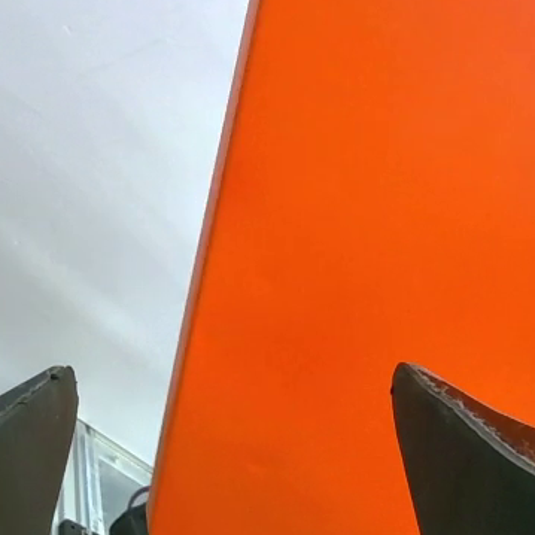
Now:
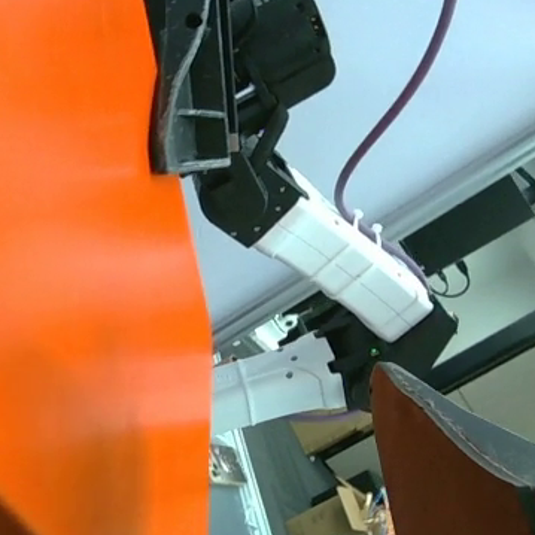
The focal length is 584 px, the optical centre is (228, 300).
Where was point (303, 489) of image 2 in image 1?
out of view
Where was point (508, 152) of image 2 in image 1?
hidden
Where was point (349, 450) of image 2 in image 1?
out of view
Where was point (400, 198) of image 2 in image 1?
hidden
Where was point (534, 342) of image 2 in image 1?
out of view
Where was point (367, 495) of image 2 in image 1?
out of view
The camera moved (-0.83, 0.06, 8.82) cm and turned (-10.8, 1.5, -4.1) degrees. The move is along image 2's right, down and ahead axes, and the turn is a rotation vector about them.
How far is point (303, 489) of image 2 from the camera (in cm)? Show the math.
Match in image 1: out of view, so can't triangulate
Estimated depth ≈ 349.6 cm
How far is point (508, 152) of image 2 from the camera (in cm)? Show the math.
Match in image 1: hidden, so can't triangulate
Estimated depth ≈ 80.8 cm
